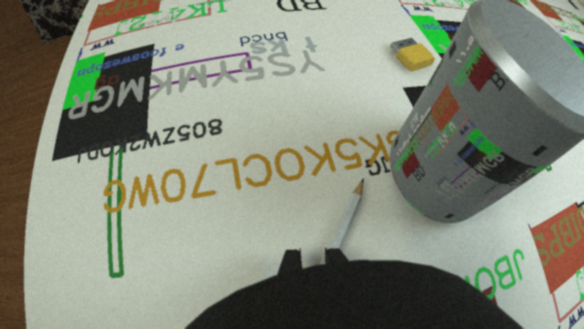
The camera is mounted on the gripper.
Distance (the can at pixel column 489, row 113, the plug at pixel column 412, row 54) = 15 centimetres
Distance (point column 356, row 239, point column 366, row 93) = 11 centimetres
Distance (point column 432, row 17, point column 359, row 250) = 26 centimetres
